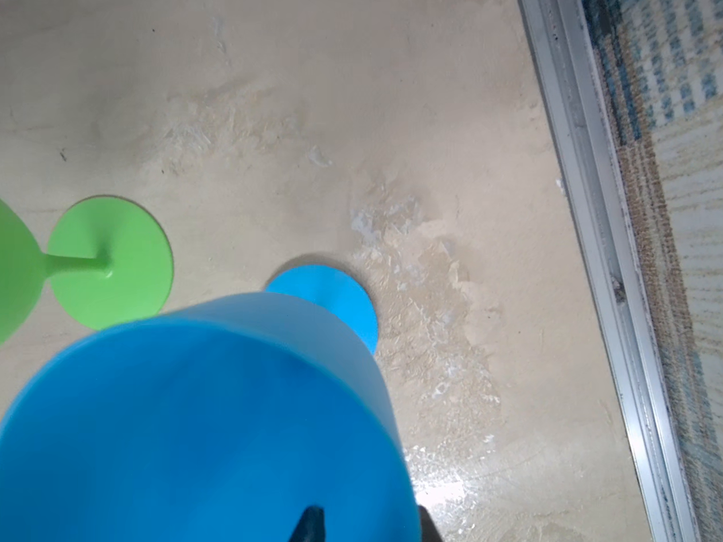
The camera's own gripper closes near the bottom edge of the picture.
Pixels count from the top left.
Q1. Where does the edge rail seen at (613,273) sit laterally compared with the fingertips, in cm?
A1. 18.7 centimetres right

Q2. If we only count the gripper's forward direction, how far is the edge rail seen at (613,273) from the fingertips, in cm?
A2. Approx. 20.6 centimetres

